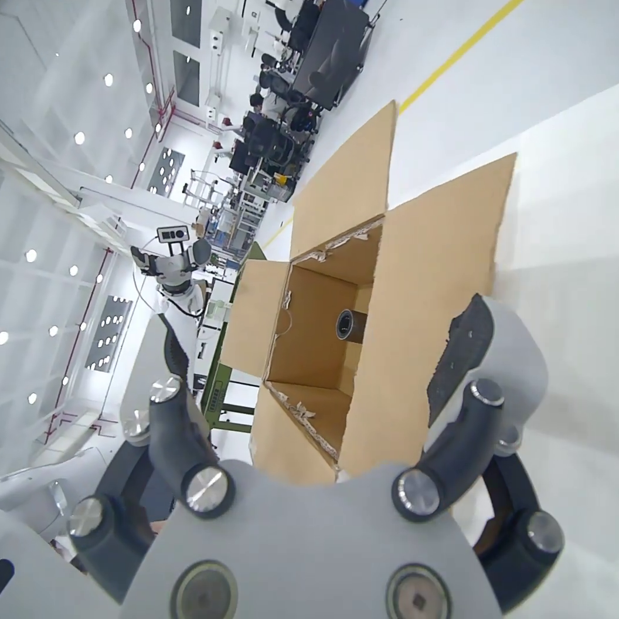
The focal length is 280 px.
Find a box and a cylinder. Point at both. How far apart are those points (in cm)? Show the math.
Box: at (347, 258), depth ≈ 41.4 cm
Cylinder: at (350, 323), depth ≈ 43.8 cm
Difference in the image plane ≈ 9.8 cm
Depth difference = 43.8 − 41.4 = 2.4 cm
Total distance = √(difference in the image plane² + depth difference²) = √(9.8² + 2.4²) = 10.1 cm
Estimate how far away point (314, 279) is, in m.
0.55
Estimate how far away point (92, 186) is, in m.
4.56
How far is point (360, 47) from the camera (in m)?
3.21
